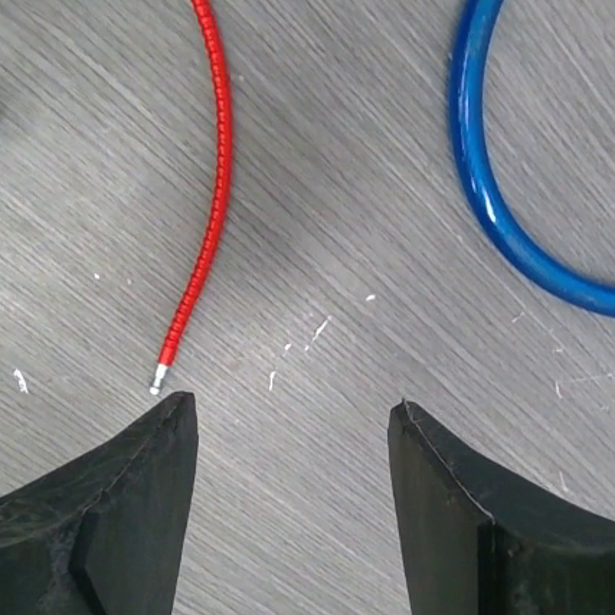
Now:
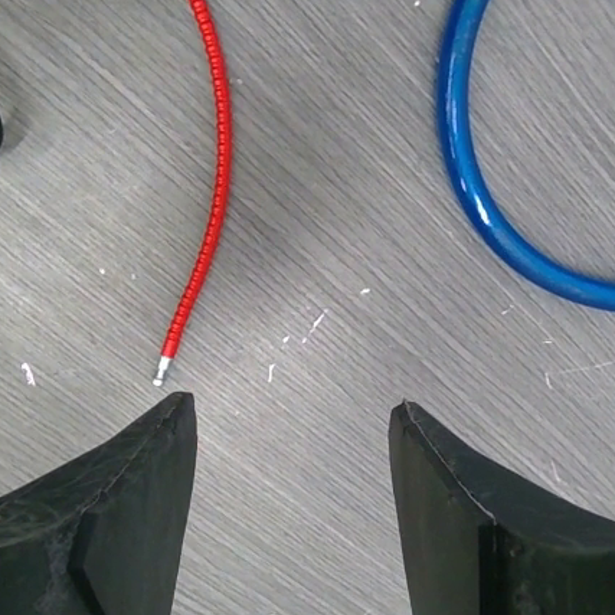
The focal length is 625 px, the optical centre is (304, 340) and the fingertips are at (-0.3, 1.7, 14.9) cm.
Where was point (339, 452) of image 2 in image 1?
[341, 461]
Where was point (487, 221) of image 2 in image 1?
[498, 225]
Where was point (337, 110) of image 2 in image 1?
[344, 108]
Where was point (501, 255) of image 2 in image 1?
[513, 261]
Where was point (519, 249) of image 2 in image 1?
[531, 255]
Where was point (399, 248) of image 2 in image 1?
[406, 253]
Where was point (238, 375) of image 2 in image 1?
[237, 383]
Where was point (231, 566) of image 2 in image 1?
[229, 575]
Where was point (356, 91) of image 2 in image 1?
[364, 88]
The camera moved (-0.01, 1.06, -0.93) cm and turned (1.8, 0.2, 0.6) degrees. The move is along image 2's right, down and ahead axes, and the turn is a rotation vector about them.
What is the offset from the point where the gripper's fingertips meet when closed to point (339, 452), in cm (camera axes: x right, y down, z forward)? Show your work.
In image 1: (341, 461)
Lens distortion: small
Corrected for the turn = (341, 461) rotated by (-1.8, -0.2, -0.6) degrees = (340, 481)
Parallax in y = 481 - 452 = 29 px
Pixels from centre = 481 - 340 = 141 px
Depth = (focal length · move down - pixels from centre · move ahead) / parallax = (625 · 1.06 - 141 · (-0.93)) / 29 = (662.5 - (-131.13)) / 29 = 793.63 / 29 = 27.4 cm
Right of the camera = (x - centre x) · depth / focal length = (339 - 304) · 27.4 / 625 = 1.5 cm
Down from the camera = (y - centre y) · depth / focal length = (452 - 340) · 27.4 / 625 = 4.9 cm
Offset = (right, down, depth) - fingertips = (1.5, 4.9, 27.4) - (-0.3, 1.7, 14.9) = (1.8, 3.2, 12.5) cm
Between the fingers? no
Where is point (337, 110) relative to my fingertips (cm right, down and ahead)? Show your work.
In image 1: (344, 108)
Lens distortion: small
Corrected for the turn = (344, 108) rotated by (-1.8, -0.2, -0.6) degrees = (339, 130)
Parallax in y = 130 - 110 = 20 px
Pixels from centre = 130 - 340 = -210 px
Depth = (focal length · move down - pixels from centre · move ahead) / parallax = (625 · 1.06 - (-210) · (-0.93)) / 20 = (662.5 - 195.3) / 20 = 467.2 / 20 = 23.4 cm
Right of the camera = (x - centre x) · depth / focal length = (337 - 304) · 23.4 / 625 = 1.2 cm
Down from the camera = (y - centre y) · depth / focal length = (110 - 340) · 23.4 / 625 = -8.6 cm
Offset = (right, down, depth) - fingertips = (1.2, -8.6, 23.4) - (-0.3, 1.7, 14.9) = (1.5, -10.3, 8.5) cm
Between the fingers? no
